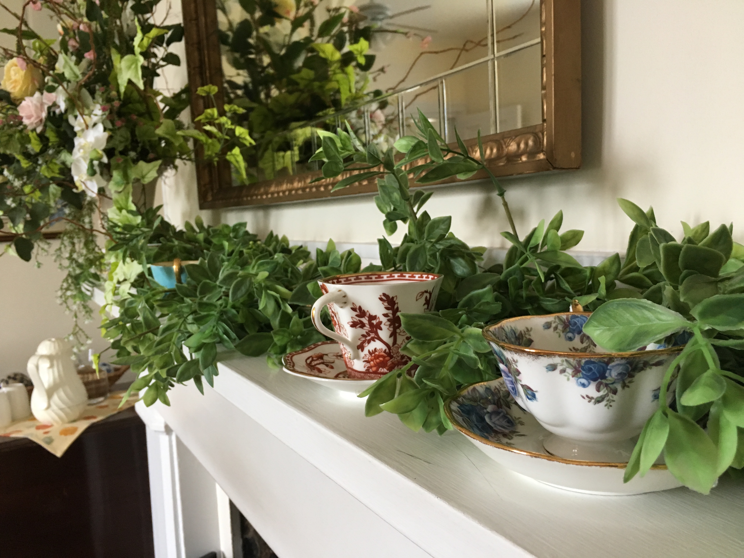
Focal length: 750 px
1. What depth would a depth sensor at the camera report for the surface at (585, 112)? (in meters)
0.623 metres.
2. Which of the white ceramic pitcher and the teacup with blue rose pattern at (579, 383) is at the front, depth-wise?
Pretty sure it's the teacup with blue rose pattern.
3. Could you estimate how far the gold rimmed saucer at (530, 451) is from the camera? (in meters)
Around 0.385 metres.
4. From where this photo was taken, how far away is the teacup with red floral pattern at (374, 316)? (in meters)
Approximately 0.563 metres.
